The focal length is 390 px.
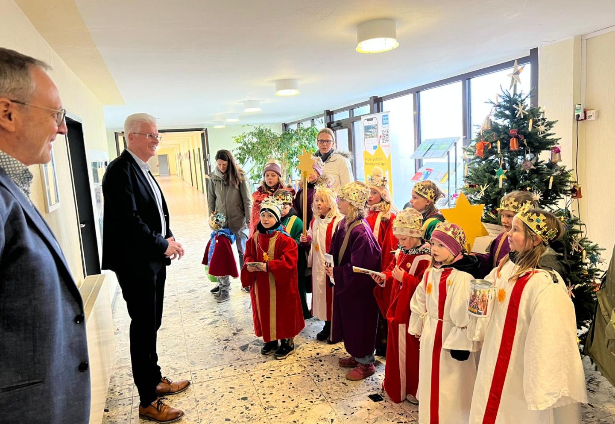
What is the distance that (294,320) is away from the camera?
2920 mm

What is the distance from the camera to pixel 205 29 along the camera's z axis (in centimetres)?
286

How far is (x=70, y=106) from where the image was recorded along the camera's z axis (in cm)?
341

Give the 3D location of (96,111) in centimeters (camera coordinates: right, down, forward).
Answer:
(-288, -137, 532)

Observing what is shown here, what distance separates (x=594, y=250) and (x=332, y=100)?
614 cm

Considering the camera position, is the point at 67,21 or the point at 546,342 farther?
the point at 67,21

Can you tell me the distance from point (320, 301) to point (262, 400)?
904 millimetres

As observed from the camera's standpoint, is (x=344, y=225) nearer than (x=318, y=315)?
Yes

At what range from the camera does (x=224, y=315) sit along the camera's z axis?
3.88m

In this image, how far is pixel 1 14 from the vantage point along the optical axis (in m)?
1.80

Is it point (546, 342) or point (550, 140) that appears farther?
point (550, 140)

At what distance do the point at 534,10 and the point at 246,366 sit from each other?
333 cm

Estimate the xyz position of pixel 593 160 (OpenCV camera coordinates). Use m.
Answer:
(2.67, -0.48, 3.63)

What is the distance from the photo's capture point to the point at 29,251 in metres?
0.94

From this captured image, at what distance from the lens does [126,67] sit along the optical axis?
153 inches

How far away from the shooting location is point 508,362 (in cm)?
172

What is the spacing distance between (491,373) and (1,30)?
271 cm

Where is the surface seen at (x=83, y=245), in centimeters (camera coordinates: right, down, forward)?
(-222, 33, 387)

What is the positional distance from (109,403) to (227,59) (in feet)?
10.1

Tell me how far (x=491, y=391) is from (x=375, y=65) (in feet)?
12.4

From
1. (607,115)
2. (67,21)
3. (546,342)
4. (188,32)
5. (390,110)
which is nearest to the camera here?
(546,342)

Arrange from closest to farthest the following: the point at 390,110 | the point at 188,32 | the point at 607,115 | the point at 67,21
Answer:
the point at 67,21 < the point at 188,32 < the point at 607,115 < the point at 390,110

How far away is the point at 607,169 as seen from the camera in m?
3.52
